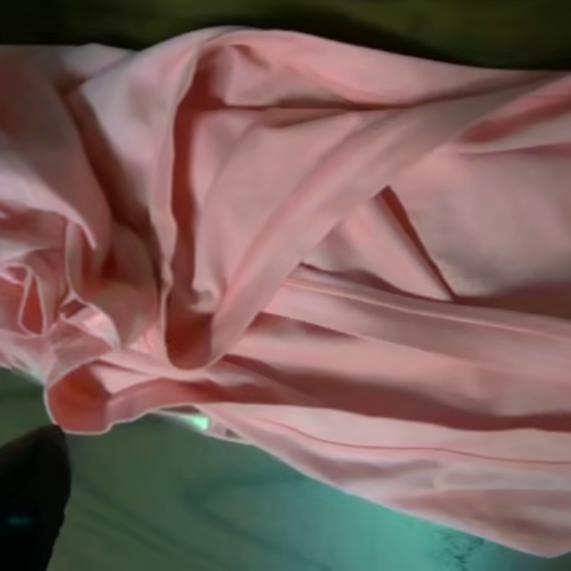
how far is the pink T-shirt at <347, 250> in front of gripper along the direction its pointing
12.1 cm
